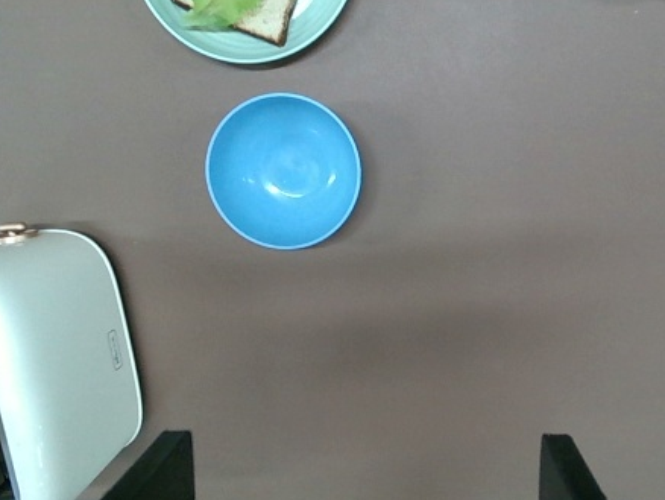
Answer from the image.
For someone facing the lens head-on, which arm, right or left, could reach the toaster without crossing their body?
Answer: right
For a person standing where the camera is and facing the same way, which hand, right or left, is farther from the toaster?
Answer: right
